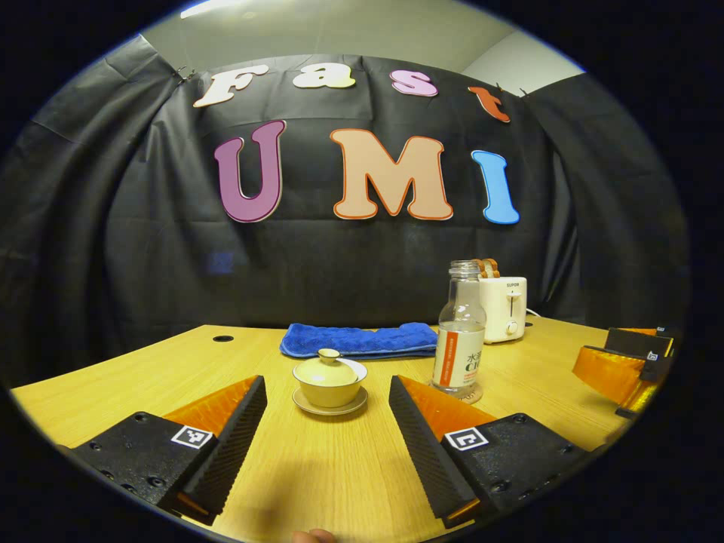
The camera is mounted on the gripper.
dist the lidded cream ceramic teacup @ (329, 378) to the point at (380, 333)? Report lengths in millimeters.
299

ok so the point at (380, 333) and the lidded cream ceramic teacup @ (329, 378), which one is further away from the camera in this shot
point at (380, 333)

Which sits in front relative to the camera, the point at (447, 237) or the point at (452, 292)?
point at (452, 292)

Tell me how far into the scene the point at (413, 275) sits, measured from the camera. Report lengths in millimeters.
650

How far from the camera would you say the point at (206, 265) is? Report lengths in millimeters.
590

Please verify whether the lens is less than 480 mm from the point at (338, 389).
Yes

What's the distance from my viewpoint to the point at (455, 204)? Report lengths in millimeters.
650

